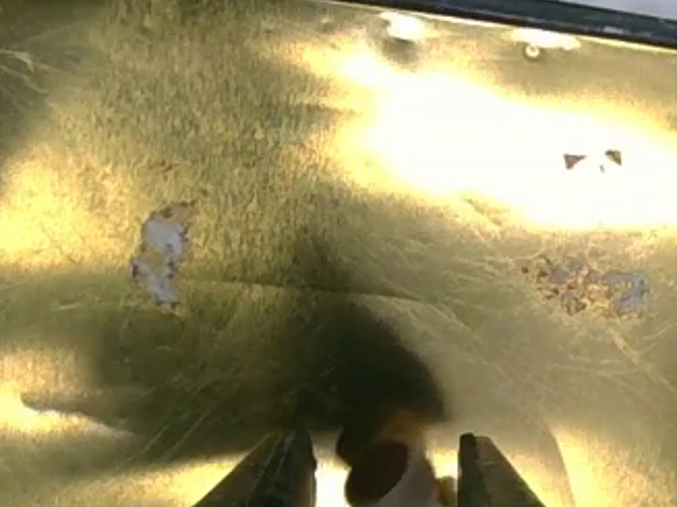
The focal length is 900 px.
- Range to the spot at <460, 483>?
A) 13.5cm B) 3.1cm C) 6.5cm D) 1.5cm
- A)
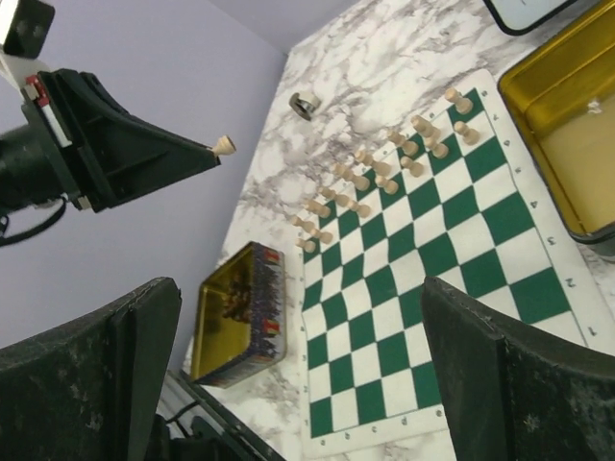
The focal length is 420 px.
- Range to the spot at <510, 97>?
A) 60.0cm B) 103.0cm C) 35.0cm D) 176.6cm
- C)
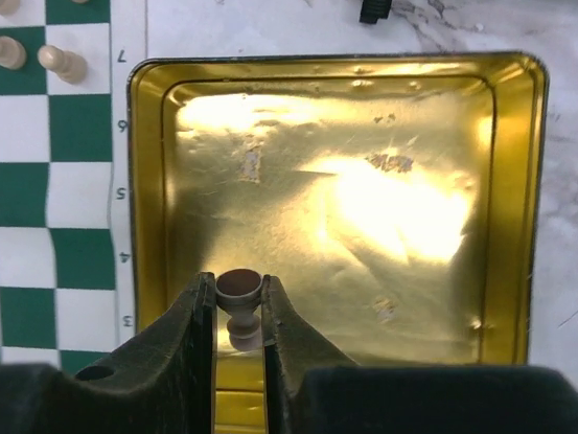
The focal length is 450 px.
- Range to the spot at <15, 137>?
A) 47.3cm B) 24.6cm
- B)
